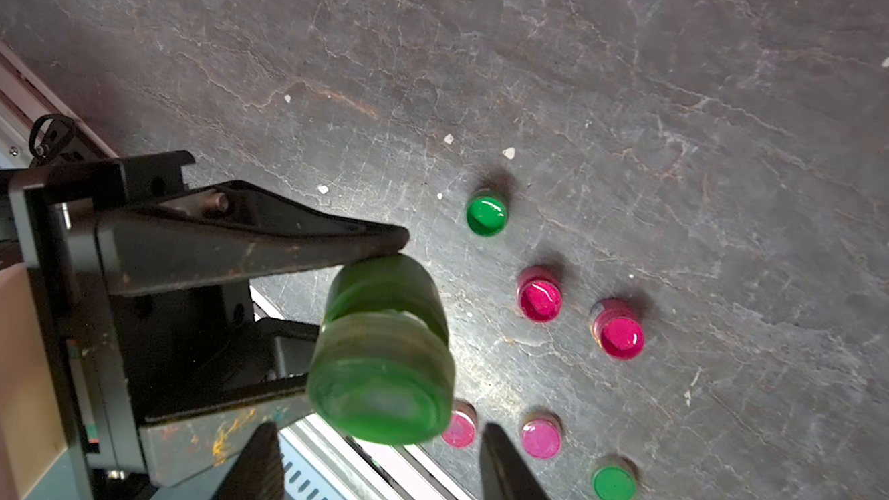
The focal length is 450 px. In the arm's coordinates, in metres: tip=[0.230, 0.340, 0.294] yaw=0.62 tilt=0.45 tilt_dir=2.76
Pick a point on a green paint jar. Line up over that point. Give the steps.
Green paint jar: at (380, 380)
Where the gripper would land: (393, 436)
Gap right in the picture ≈ -0.002 m
Gap up in the picture ≈ 0.013 m
Picture right, in the arm's axes = (cos(yaw), sin(yaw)) = (cos(0.62), sin(0.62)) = (0.814, 0.581)
Picture up, in the arm's axes = (-sin(yaw), cos(yaw)) = (-0.581, 0.814)
Move = gap right × picture right + gap up × picture up = -0.002 × (0.814, 0.581) + 0.013 × (-0.581, 0.814) = (-0.009, 0.009) m
New position = tip + move = (0.230, 0.340) + (-0.009, 0.009) = (0.221, 0.349) m
Length of the move = √((-0.009)² + 0.009²) = 0.013 m
Lined up before moving (within 0.02 m)? 0.013 < 0.02, so yes
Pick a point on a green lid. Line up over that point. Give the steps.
Green lid: at (487, 210)
Where the gripper would land: (393, 436)
Gap right in the picture ≈ 0.012 m
Gap up in the picture ≈ 0.021 m
Picture right, in the arm's axes = (cos(yaw), sin(yaw)) = (cos(0.62), sin(0.62)) = (0.814, 0.581)
Picture up, in the arm's axes = (-sin(yaw), cos(yaw)) = (-0.581, 0.814)
Move = gap right × picture right + gap up × picture up = 0.012 × (0.814, 0.581) + 0.021 × (-0.581, 0.814) = (-0.002, 0.024) m
New position = tip + move = (0.230, 0.340) + (-0.002, 0.024) = (0.228, 0.364) m
Length of the move = √((-0.002)² + 0.024²) = 0.024 m
Lined up before moving (within 0.02 m)? 0.024 ≥ 0.02, so no
